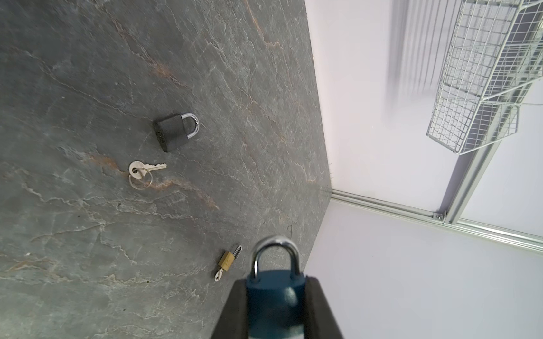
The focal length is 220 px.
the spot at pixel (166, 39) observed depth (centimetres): 22.1
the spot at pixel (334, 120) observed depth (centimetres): 66.8
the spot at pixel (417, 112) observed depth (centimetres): 54.5
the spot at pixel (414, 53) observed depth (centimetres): 46.4
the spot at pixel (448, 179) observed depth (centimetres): 63.9
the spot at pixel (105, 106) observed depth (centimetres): 18.7
